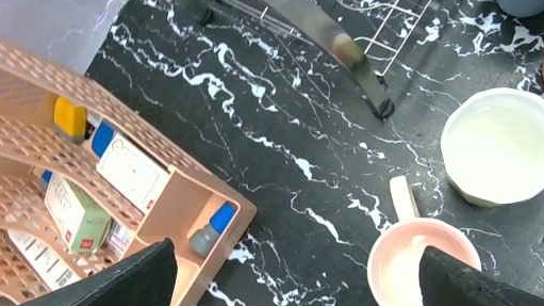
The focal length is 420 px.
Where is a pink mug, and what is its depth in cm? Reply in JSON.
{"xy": [404, 272], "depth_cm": 37.4}
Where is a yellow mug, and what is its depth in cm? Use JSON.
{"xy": [501, 146], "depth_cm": 29.7}
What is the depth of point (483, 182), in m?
0.297
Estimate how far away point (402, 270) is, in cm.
37.3
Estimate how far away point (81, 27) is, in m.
0.569
